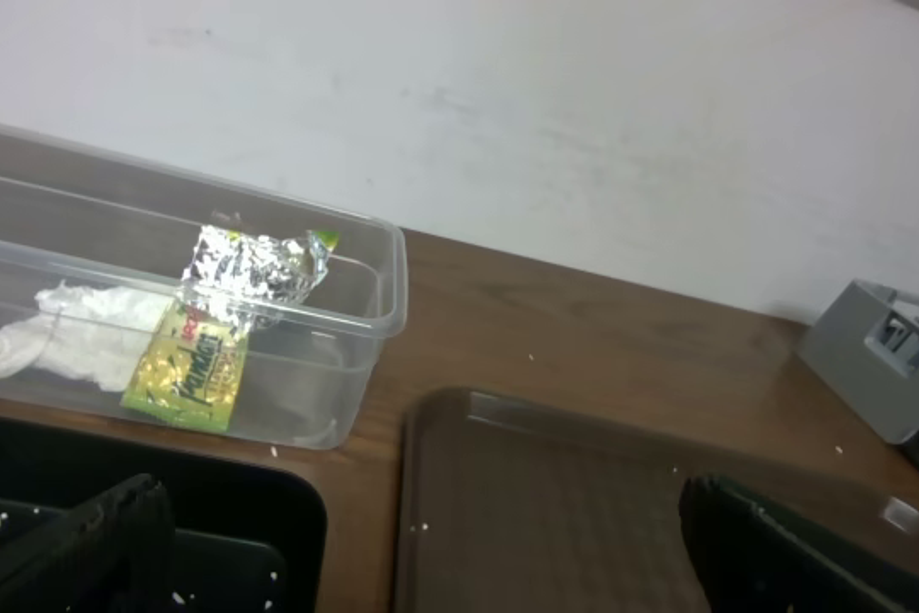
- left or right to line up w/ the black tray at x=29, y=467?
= left
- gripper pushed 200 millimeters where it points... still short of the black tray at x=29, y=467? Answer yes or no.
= No.
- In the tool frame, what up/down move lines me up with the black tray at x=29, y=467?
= Down 95 millimeters.
